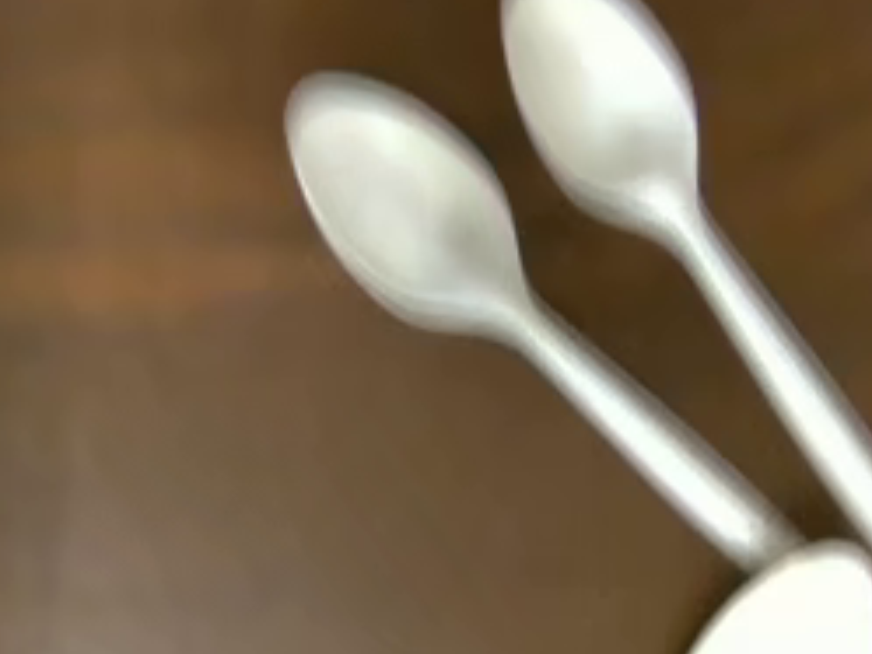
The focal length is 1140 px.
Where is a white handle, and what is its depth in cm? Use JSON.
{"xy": [695, 480], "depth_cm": 26.2}
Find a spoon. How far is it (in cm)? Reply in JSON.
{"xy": [600, 82], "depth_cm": 27.0}
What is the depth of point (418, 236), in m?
0.267
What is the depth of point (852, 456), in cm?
26.3
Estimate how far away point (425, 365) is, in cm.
26.5
